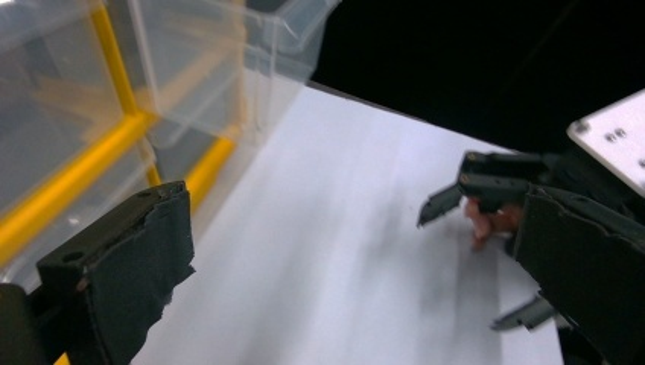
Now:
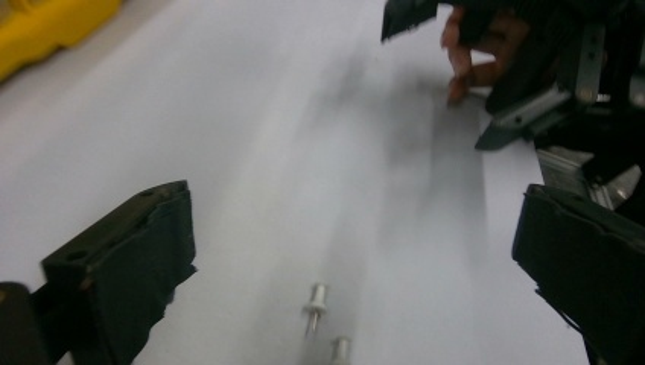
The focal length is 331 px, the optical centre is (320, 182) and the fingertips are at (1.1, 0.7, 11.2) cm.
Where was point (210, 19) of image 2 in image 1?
[280, 178]
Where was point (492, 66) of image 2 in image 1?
[509, 219]
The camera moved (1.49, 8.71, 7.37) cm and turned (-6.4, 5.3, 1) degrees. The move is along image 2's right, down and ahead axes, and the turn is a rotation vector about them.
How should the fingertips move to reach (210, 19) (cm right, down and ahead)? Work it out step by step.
In image 1: (280, 178)
Lens distortion: small
Without the rotation = (280, 178) rotated by (6.4, -5.3, -1) degrees = (248, 141)
Parallax in y = 141 - 19 = 122 px
Pixels from centre = 141 - 182 = -41 px
Depth = (focal length * move down - pixels from centre * move ahead) / parallax = (331 * 8.71 - (-41) * 7.37) / 122 = (2883.01 - (-302.17)) / 122 = 3185.18 / 122 = 26.1 cm
Right of the camera ~ -8.8 cm
Down from the camera ~ -13.0 cm
From the fingertips = (right, down, depth) - fingertips = (-8.8, -13.0, 26.1) - (1.1, 0.7, 11.2) = (-9.9, -13.7, 14.9) cm
Would the fingertips close on that exact spot? no
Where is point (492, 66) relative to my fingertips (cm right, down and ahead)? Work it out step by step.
In image 1: (509, 219)
Lens distortion: small
Without the rotation = (509, 219) rotated by (6.4, -5.3, -1) degrees = (470, 178)
Parallax in y = 178 - 66 = 112 px
Pixels from centre = 178 - 182 = -4 px
Depth = (focal length * move down - pixels from centre * move ahead) / parallax = (331 * 8.71 - (-4) * 7.37) / 112 = (2883.01 - (-29.48)) / 112 = 2912.49 / 112 = 26.0 cm
Right of the camera = (x - centre x) * depth / focal length = (492 - 320) * 26.0 / 331 = 13.5 cm
Down from the camera = (y - centre y) * depth / focal length = (66 - 182) * 26.0 / 331 = -9.1 cm
From the fingertips = (right, down, depth) - fingertips = (13.5, -9.1, 26.0) - (1.1, 0.7, 11.2) = (12.4, -9.8, 14.8) cm
Would the fingertips close on that exact spot? no
